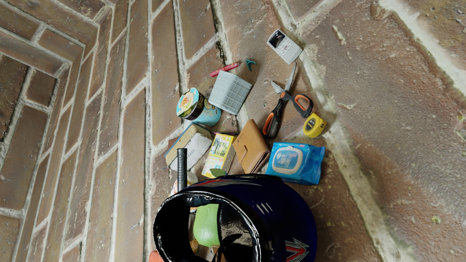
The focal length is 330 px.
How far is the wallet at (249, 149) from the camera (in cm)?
91.9
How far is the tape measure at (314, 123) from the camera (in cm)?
80.4
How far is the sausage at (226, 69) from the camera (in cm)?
119.3
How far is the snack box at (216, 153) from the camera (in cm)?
101.7
